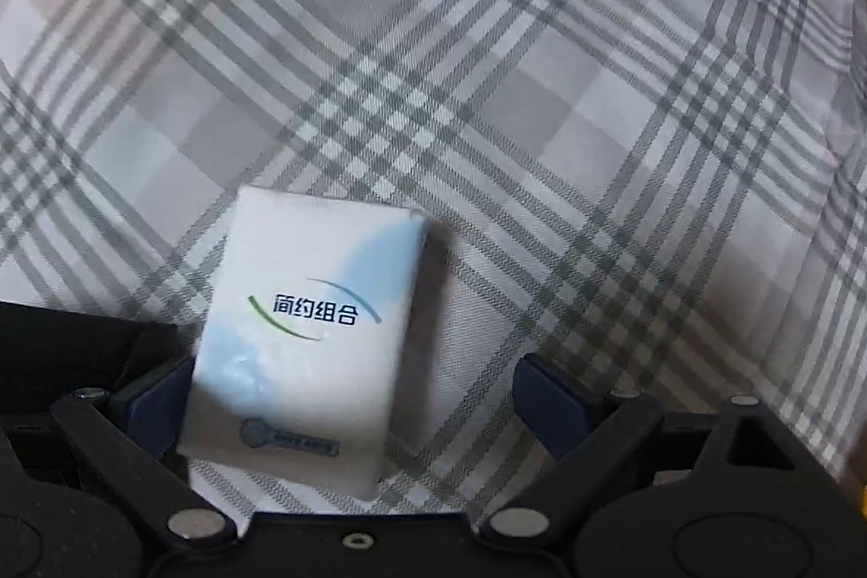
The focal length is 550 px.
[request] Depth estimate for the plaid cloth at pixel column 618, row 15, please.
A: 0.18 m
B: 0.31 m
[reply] A
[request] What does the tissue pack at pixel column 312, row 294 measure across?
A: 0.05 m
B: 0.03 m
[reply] A
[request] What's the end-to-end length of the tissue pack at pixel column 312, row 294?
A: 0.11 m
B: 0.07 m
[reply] B
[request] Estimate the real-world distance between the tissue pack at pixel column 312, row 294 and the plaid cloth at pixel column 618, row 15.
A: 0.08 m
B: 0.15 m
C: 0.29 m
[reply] B
